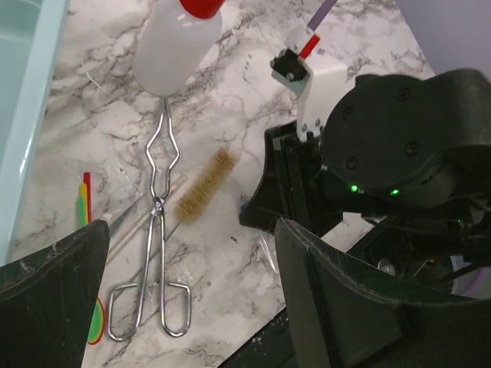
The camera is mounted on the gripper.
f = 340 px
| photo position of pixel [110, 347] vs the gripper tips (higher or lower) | lower |
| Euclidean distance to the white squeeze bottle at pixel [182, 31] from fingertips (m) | 0.187 |
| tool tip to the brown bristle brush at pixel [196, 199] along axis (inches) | 5.2 |
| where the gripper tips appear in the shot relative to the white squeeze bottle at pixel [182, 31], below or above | below |
